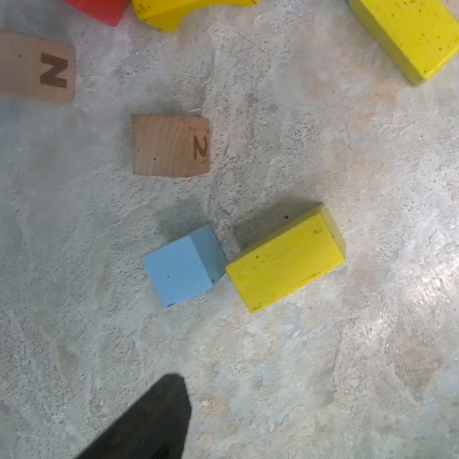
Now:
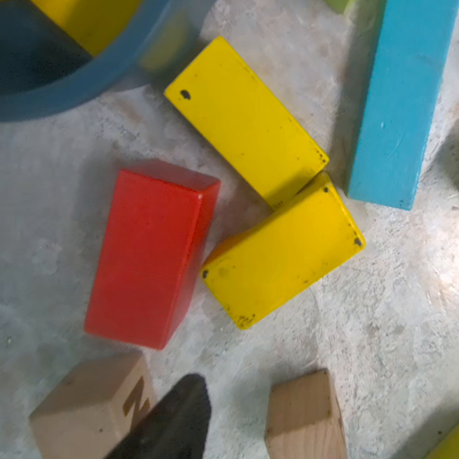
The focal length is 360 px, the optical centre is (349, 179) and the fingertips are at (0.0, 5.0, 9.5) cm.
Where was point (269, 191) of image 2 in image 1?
out of view
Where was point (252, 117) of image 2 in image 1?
out of view
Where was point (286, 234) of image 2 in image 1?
out of view
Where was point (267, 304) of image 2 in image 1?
[162, 2]
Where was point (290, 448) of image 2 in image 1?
[148, 127]
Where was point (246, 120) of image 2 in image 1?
out of view
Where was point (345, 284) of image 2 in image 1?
[239, 51]
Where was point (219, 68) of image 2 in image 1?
out of view
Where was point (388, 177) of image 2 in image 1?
out of view
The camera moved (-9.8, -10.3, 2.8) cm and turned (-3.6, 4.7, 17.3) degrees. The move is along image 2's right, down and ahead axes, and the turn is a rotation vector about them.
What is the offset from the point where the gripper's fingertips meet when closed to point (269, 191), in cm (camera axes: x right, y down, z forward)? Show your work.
In image 1: out of view, so can't triangulate
Depth ~ 14.3 cm
Right of the camera = (x - centre x) * depth / focal length = (269 - 349) * 14.3 / 360 = -3.2 cm
Down from the camera = (y - centre y) * depth / focal length = (191 - 179) * 14.3 / 360 = 0.5 cm
Offset = (right, down, depth) - fingertips = (-3.2, 0.5, 14.3) - (0.0, 5.0, 9.5) = (-3.2, -4.5, 4.8) cm
Between the fingers? no
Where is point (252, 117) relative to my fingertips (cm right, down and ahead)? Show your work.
In image 1: out of view, so can't triangulate
Depth ~ 13.7 cm
Right of the camera ~ -3.7 cm
Down from the camera ~ -2.2 cm
Offset = (right, down, depth) - fingertips = (-3.7, -2.2, 13.7) - (0.0, 5.0, 9.5) = (-3.7, -7.2, 4.2) cm
Between the fingers? no
